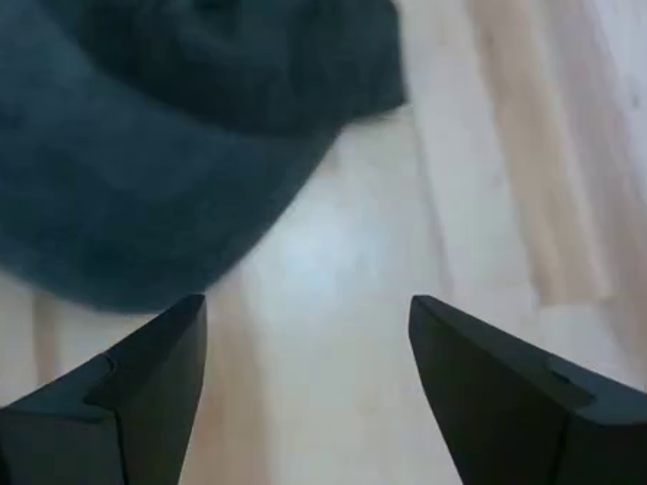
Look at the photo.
Give me the depth of the grey hat seen at (129, 98). A rough figure will do.
Answer:
Roughly 16 cm
Say whether the arm needs to shift left or right to align with the grey hat seen at (129, 98).
Answer:
Left
In this wrist-cam shot, should you move up or down to point straight at the grey hat seen at (129, 98)?
Answer:
Up
